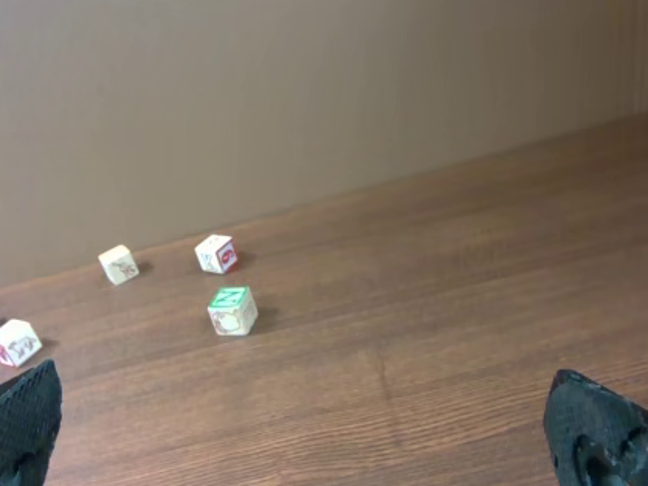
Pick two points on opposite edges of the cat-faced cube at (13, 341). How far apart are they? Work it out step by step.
Actual size: about 3.7 cm
Edge pixels: (2, 327), (27, 359)
Apparent size = sqrt((27 - 2)^2 + (359 - 327)^2) = 41 px
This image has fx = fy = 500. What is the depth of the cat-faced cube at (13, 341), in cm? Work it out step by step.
Depth = focal length * actual size / apparent size = 500 * 3.7 / 41 = 45.1 cm
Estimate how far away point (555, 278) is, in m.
0.395
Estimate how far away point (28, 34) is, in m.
0.527
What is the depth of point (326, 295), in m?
0.449
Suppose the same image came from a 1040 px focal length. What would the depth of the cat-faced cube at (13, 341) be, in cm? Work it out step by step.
Depth = focal length * actual size / apparent size = 1040 * 3.7 / 41 = 93.9 cm
